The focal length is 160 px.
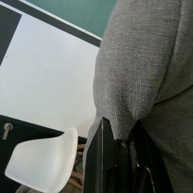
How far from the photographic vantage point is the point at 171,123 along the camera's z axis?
0.099 meters

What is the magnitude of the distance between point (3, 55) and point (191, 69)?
125.7cm

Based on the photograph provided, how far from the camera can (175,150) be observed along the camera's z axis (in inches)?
3.79

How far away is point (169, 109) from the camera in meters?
0.098

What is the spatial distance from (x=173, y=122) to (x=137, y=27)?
0.203 feet

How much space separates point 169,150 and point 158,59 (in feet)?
0.188

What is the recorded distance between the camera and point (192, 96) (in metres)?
0.098

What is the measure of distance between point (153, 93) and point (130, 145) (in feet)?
0.088

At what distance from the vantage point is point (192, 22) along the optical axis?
0.071 metres

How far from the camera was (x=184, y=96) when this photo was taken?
9.7 cm

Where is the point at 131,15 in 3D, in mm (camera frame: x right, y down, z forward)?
(16, -38, 75)

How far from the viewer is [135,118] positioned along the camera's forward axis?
0.270 feet

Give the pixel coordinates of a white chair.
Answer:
(44,161)

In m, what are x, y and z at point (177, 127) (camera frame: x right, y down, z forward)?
(0.051, 0.020, 0.100)

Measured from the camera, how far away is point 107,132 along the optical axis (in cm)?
7.9
